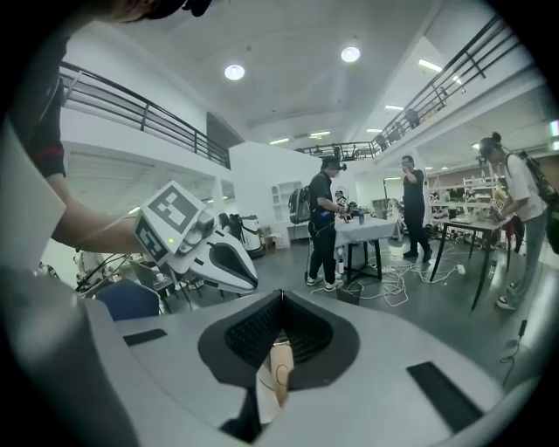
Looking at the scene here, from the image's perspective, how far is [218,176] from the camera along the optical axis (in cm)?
377.3

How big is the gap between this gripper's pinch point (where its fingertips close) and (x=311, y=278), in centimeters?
194.9

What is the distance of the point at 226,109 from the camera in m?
3.948

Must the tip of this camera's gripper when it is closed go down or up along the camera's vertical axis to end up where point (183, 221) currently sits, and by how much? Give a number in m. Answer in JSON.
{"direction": "up", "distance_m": 0.056}

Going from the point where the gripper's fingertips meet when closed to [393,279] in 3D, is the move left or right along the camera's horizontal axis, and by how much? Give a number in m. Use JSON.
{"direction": "right", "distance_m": 1.557}

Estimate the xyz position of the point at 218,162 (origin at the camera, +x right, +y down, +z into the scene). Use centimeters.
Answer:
(-223.4, -221.5, 430.5)

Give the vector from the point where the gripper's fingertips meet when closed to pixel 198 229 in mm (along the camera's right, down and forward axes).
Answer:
(-117, -44, 76)

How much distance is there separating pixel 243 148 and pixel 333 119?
518.2cm

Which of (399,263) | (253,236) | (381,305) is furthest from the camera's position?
(253,236)

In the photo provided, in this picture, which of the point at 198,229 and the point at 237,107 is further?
the point at 237,107

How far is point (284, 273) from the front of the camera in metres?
2.441

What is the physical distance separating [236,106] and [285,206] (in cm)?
444.1

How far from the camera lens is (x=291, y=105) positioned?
14.991 ft

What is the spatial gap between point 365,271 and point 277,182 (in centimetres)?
346.2

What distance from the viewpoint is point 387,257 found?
6.757 feet

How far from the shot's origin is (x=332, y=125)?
607.1 centimetres

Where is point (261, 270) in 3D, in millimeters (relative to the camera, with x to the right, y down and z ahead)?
(-396, 995, 2709)

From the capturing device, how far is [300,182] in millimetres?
4075

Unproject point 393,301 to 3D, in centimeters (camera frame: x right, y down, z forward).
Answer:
(123.9, 85.5, 105.0)

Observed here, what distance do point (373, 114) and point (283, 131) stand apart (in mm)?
4863

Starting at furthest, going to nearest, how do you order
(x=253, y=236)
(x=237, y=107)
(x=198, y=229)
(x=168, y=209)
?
(x=237, y=107) > (x=253, y=236) > (x=198, y=229) > (x=168, y=209)

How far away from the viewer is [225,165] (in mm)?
4626

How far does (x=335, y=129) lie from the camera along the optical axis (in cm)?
643.6

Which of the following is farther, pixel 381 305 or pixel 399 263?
pixel 399 263

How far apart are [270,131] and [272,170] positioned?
12.488 feet

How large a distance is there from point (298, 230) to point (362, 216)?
2.970 meters

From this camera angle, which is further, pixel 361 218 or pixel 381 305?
pixel 361 218
